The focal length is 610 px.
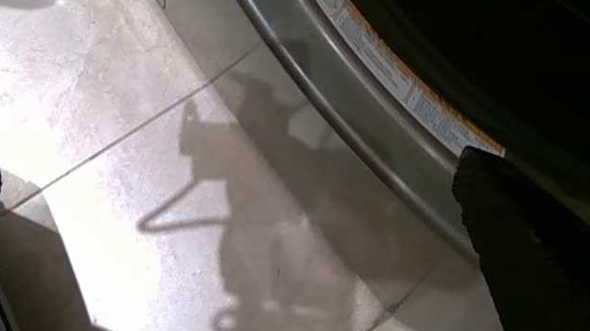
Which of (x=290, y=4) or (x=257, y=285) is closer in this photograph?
(x=290, y=4)

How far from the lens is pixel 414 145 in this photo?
38.2 centimetres

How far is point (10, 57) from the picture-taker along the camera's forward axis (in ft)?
2.074

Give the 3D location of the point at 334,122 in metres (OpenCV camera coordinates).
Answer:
(0.023, -0.028, 0.399)

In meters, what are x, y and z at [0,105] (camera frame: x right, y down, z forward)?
(-0.328, -0.068, 0.626)

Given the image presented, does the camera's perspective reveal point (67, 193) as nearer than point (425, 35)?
No

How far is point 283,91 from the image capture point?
1.443 ft

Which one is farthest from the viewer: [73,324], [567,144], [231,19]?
[73,324]

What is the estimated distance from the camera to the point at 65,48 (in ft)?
2.119

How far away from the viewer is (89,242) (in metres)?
0.640

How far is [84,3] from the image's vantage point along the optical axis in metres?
0.654

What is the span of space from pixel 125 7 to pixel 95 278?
1.008 feet

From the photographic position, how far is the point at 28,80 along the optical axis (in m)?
0.635

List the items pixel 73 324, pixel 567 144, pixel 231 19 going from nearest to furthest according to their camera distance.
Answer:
pixel 567 144, pixel 231 19, pixel 73 324

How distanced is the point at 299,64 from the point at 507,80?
0.416 ft

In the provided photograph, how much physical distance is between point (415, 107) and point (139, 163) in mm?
374

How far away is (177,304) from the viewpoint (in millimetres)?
658

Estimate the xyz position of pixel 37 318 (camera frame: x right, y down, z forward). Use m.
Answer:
(-0.284, 0.170, 0.621)

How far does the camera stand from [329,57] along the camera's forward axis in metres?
0.390

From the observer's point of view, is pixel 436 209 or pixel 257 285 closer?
pixel 436 209

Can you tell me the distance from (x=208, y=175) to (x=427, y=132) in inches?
13.52

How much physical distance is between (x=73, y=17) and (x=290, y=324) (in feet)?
1.399

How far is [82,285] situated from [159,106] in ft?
0.719
